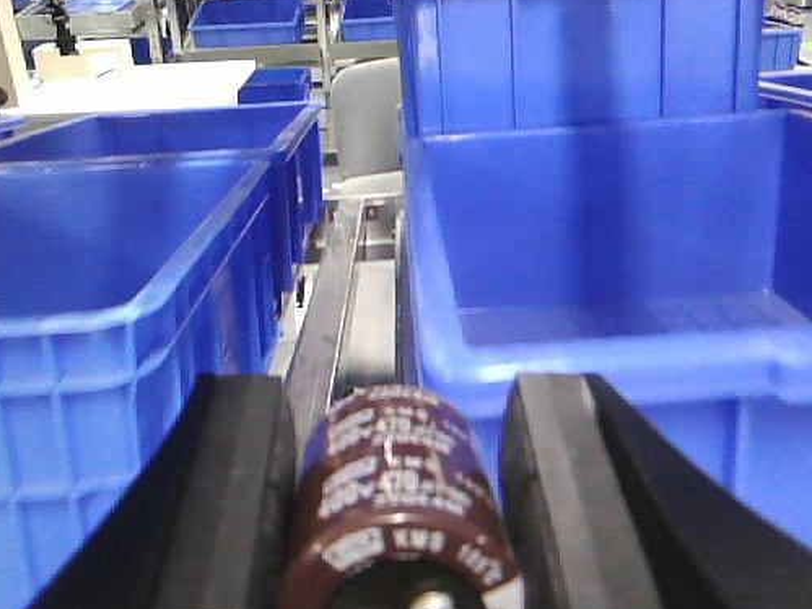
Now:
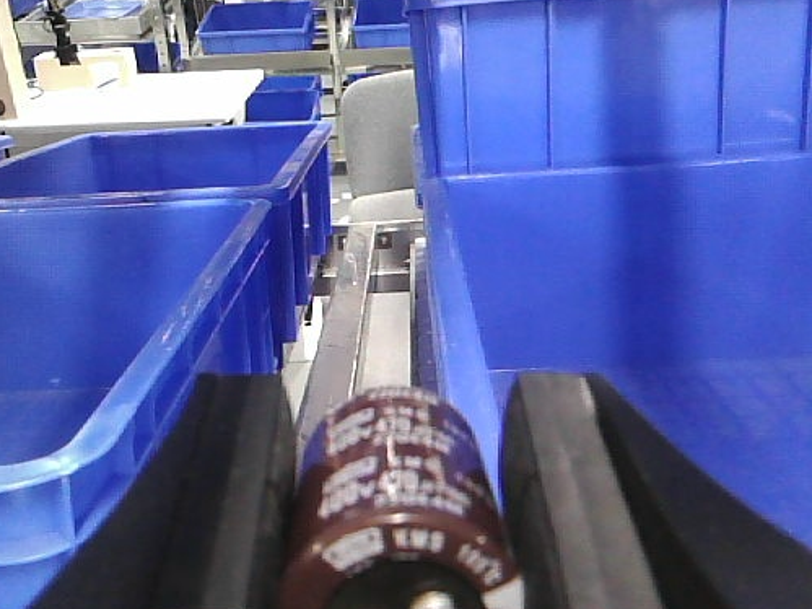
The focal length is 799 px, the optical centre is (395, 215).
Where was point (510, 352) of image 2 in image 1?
[481, 295]
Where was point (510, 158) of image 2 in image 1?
[480, 123]
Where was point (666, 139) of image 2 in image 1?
[617, 104]
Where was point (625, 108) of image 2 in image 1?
[581, 77]
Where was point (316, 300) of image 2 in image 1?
[308, 269]
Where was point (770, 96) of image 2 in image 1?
[706, 67]
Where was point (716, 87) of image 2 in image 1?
[660, 58]
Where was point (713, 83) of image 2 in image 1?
[657, 55]
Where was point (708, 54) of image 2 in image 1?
[652, 30]
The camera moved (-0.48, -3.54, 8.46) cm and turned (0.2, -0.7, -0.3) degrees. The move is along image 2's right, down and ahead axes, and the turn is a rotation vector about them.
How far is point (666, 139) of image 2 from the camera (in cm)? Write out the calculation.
Same point in image 1: (617, 104)
Lens distortion: small
With the camera's turn undone = (617, 104) rotated by (-0.2, 0.7, 0.3) degrees = (628, 108)
Parallax in x = 628 − 666 = -38 px
Pixels from centre = 628 − 395 = 233 px
Depth = (focal length × move right − pixels from centre × move ahead) / parallax = (799 × (-0.48) − 233 × 8.46) / (-38) = (-383.52 − 1971.18) / (-38) = -2354.7 / (-38) = 62.0 cm
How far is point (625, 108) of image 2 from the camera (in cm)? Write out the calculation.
Same point in image 1: (581, 77)
Lens distortion: small
With the camera's turn undone = (581, 77) rotated by (-0.2, 0.7, 0.3) degrees = (592, 80)
Parallax in x = 592 − 625 = -33 px
Pixels from centre = 592 − 395 = 197 px
Depth = (focal length × move right − pixels from centre × move ahead) / parallax = (799 × (-0.48) − 197 × 8.46) / (-33) = (-383.52 − 1666.62) / (-33) = -2050.14 / (-33) = 62.1 cm
